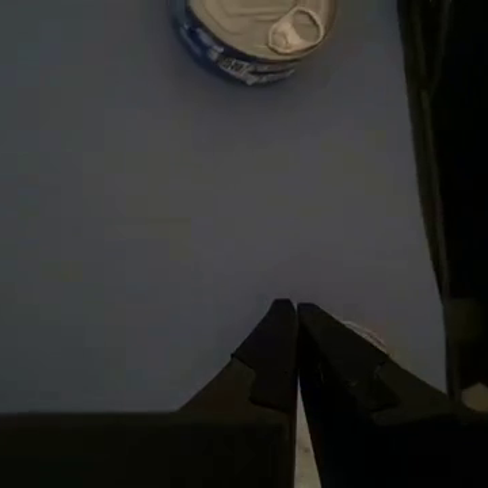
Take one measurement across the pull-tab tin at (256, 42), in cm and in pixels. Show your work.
True size ≈ 6.9 cm
Endpoints: (185, 42), (321, 42)
Size in the image = 321 − 185 = 136 px
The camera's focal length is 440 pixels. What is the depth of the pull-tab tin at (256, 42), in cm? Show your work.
Distance from the camera = focal length × true size / size in the image = 440 × 6.9 / 136 = 22.3 cm
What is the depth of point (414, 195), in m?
0.270
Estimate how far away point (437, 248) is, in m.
0.272
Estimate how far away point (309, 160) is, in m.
0.247
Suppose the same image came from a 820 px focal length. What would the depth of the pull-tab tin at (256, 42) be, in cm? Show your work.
Distance from the camera = focal length × true size / size in the image = 820 × 6.9 / 136 = 41.6 cm
